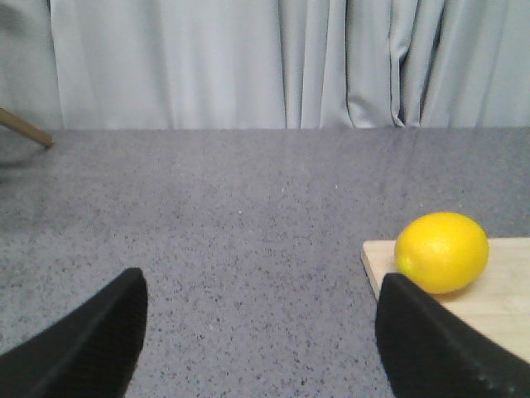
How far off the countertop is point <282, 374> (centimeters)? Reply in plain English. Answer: It's 0.0 centimetres up.
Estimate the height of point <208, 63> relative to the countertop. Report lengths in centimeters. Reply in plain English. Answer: It's 10.9 centimetres up.
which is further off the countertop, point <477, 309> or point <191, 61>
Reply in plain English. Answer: Point <191, 61> is higher.
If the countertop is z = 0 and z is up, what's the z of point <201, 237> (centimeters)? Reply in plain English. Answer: It's 0.0 centimetres up.
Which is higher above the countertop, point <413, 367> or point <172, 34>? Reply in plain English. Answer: Point <413, 367> is higher.
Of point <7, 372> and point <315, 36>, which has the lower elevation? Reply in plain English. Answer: Point <315, 36> is lower.
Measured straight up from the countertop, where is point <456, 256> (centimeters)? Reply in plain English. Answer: Its height is 6.9 centimetres.
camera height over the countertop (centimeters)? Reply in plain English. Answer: The camera is at 28.5 centimetres.
